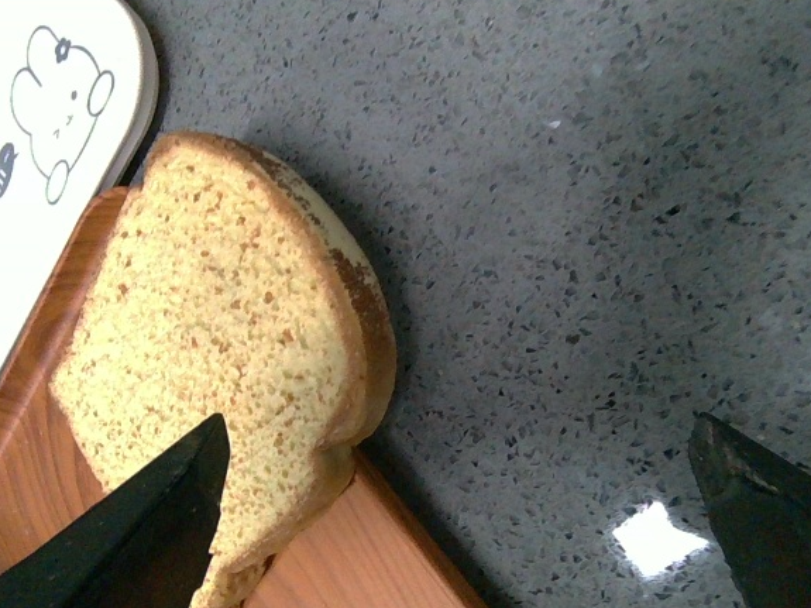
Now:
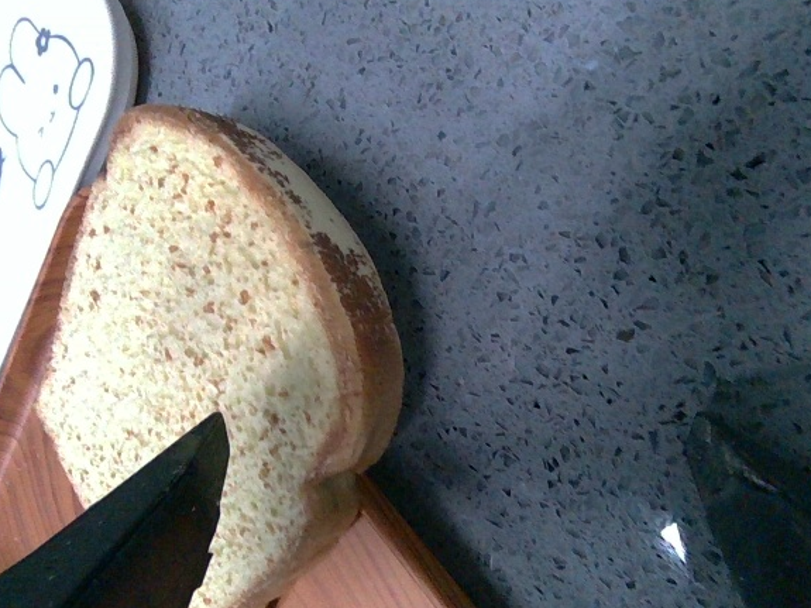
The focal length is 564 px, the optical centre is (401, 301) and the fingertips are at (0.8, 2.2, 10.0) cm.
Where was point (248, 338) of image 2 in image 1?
[270, 331]
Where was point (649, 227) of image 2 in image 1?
[593, 256]
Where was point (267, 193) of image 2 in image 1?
[293, 215]
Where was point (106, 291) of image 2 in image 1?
[135, 285]
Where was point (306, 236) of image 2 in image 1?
[325, 251]
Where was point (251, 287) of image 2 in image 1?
[275, 289]
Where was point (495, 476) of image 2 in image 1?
[465, 450]
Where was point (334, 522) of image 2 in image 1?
[335, 484]
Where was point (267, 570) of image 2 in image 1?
[276, 522]
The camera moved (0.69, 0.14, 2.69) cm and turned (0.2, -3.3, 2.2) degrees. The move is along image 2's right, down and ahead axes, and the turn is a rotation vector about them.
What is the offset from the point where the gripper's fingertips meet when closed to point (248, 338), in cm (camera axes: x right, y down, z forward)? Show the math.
In image 1: (270, 331)
Lens distortion: small
Corrected for the turn = (270, 331) rotated by (-0.2, 3.3, -2.2) degrees = (305, 337)
Disparity in x = 305 - 248 = 57 px
Pixels from centre = 305 - 401 = -96 px
Depth = (focal length × move right - pixels from centre × move ahead) / disparity = (564 × 0.69 - (-96) × 2.69) / 57 = (389.16 - (-258.24)) / 57 = 647.4 / 57 = 11.4 cm
Right of the camera = (x - centre x) × depth / focal length = (248 - 401) × 11.4 / 564 = -3.1 cm
Down from the camera = (y - centre y) × depth / focal length = (338 - 301) × 11.4 / 564 = 0.7 cm
Offset = (right, down, depth) - fingertips = (-3.1, 0.7, 11.4) - (0.8, 2.2, 10.0) = (-3.9, -1.5, 1.4) cm
Between the fingers? no
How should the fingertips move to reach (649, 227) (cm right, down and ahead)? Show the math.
In image 1: (593, 256)
Lens distortion: small
Corrected for the turn = (593, 256) rotated by (-0.2, 3.3, -2.2) degrees = (628, 249)
Disparity in y = 249 - 227 = 22 px
Pixels from centre = 249 - 301 = -52 px
Depth = (focal length × move down - pixels from centre × move ahead) / disparity = (564 × 0.14 - (-52) × 2.69) / 22 = (78.96 - (-139.88)) / 22 = 218.84 / 22 = 9.9 cm
Right of the camera = (x - centre x) × depth / focal length = (649 - 401) × 9.9 / 564 = 4.4 cm
Down from the camera = (y - centre y) × depth / focal length = (227 - 301) × 9.9 / 564 = -1.3 cm
Offset = (right, down, depth) - fingertips = (4.4, -1.3, 9.9) - (0.8, 2.2, 10.0) = (3.6, -3.5, -0.1) cm
Between the fingers? no
